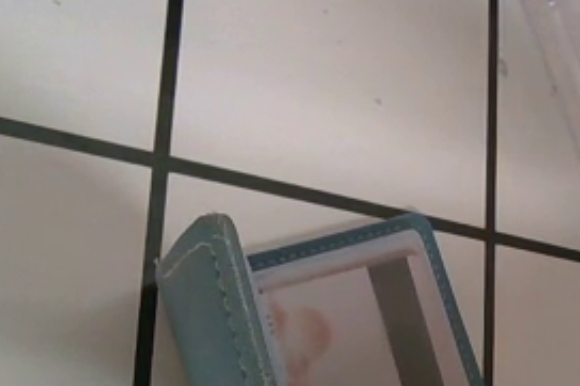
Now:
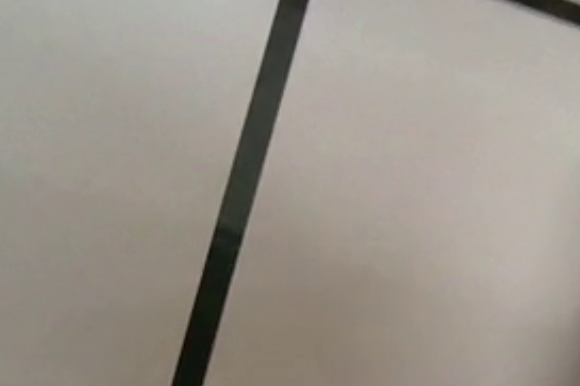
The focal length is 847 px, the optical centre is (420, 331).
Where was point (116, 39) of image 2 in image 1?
out of view
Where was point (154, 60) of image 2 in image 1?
out of view
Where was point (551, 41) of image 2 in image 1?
out of view
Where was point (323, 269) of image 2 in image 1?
out of view
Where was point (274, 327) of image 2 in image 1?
out of view
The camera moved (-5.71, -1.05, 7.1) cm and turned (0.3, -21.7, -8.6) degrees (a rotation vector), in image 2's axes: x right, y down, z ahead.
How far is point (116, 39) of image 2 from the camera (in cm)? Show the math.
Match in image 1: out of view, so can't triangulate
Depth by eye ≈ 10.9 cm
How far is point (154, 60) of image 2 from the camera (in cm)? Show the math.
Match in image 1: out of view, so can't triangulate
Depth by eye ≈ 11.0 cm
